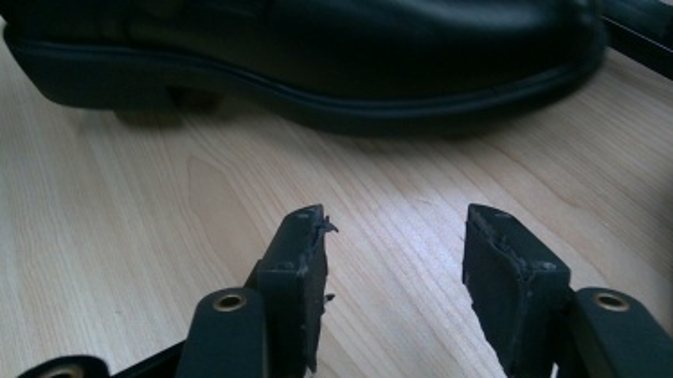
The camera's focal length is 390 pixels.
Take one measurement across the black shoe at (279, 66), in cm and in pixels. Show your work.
True size ≈ 26.5 cm
Edges: (22, 66), (598, 66)
Apparent size = 598 - 22 = 576 px
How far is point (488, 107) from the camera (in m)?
0.163
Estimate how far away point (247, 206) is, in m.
0.195
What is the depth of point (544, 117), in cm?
19.2
